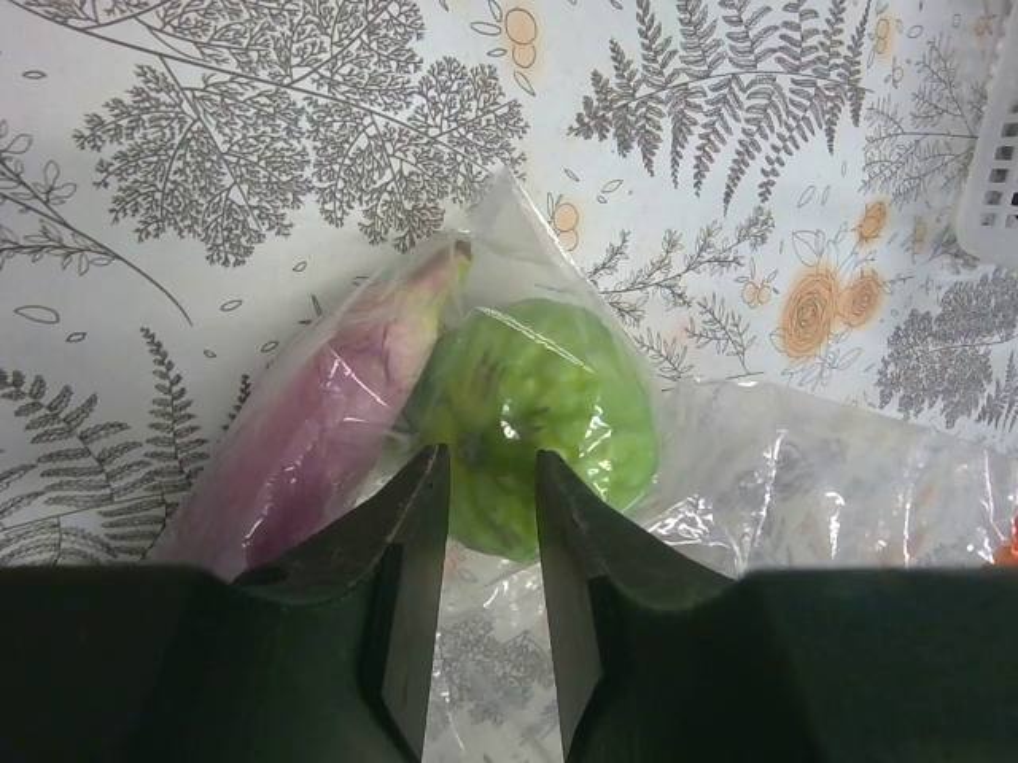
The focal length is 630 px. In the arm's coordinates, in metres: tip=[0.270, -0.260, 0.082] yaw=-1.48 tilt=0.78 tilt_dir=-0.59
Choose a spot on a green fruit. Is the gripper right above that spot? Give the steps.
Green fruit: pixel (532, 377)
Spot straight below the gripper: (475, 451)
Offset right in the image ≈ 0.015 m
Offset up in the image ≈ 0.018 m
Image right, in the arm's axes = (cos(yaw), sin(yaw)) = (cos(-1.48), sin(-1.48)) = (0.091, -0.996)
Image up, in the arm's axes = (-sin(yaw), cos(yaw)) = (0.996, 0.091)
Move = offset right · image right + offset up · image up = 0.015 · (0.091, -0.996) + 0.018 · (0.996, 0.091) = (0.019, -0.013) m
Goal = tip + move = (0.270, -0.260) + (0.019, -0.013) = (0.289, -0.273) m
Distance to move = √(0.019² + (-0.013)²) = 0.023 m
Lined up (within 0.02 m)? 0.023 ≥ 0.02, so no
